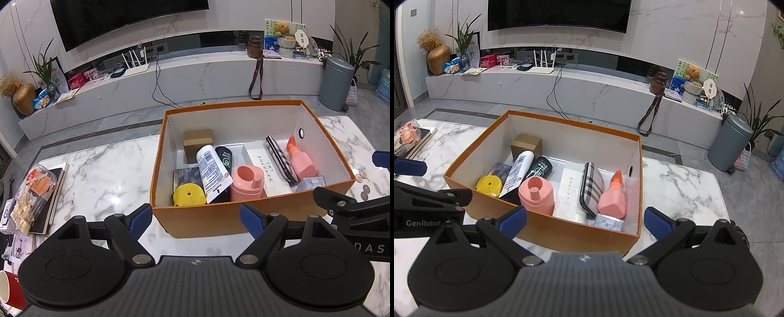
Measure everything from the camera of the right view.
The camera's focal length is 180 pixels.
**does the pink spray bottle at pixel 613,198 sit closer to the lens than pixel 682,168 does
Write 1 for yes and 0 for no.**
1

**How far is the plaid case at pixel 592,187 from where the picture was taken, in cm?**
31.8

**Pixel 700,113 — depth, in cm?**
111.8

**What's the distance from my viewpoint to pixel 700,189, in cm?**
40.9

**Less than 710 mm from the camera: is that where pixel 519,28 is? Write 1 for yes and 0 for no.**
0

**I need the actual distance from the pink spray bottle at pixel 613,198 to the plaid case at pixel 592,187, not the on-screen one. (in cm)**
4.4

